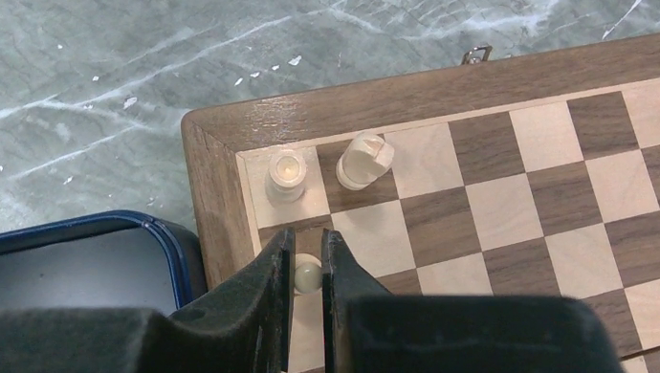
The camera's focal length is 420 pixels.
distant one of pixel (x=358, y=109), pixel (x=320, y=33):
Pixel (x=320, y=33).
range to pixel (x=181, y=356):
4 centimeters.
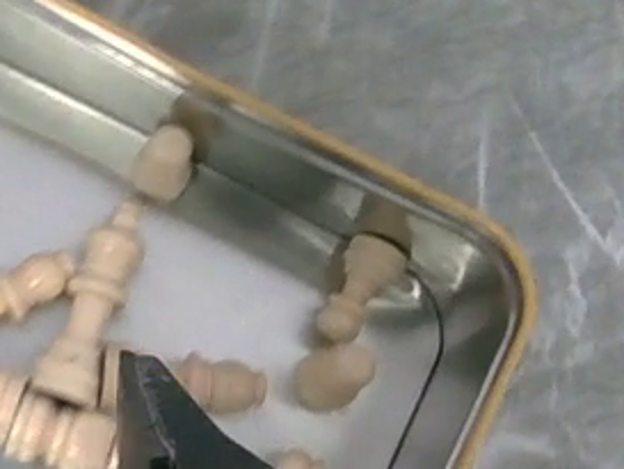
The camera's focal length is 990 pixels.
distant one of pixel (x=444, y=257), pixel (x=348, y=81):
Pixel (x=348, y=81).
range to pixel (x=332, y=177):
25 centimeters.
